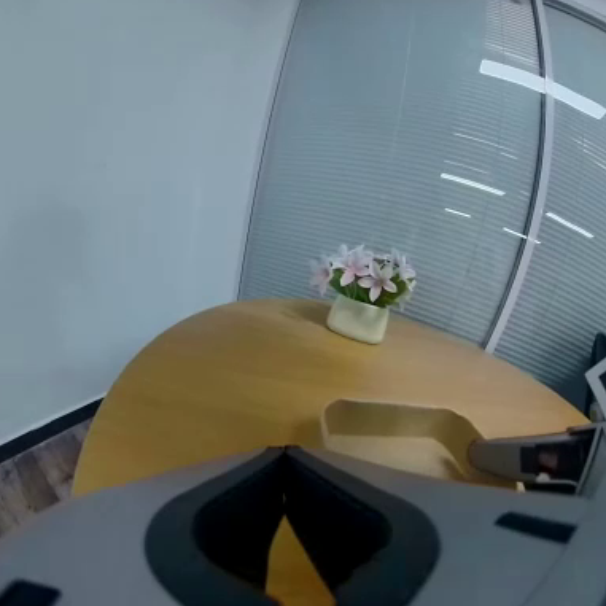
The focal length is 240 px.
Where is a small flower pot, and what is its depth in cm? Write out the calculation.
Location: (350, 318)
Endpoints: (329, 312), (386, 328)
Size in pixels = √((386 - 329)² + (328 - 312)²) = 59 px
Actual size ≈ 11.7 cm
Distance from the camera = focal length · actual size / size in pixels = 240 · 11.7 / 59 = 47.6 cm
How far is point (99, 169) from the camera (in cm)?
57.5
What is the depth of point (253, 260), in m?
1.046
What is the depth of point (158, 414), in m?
0.191
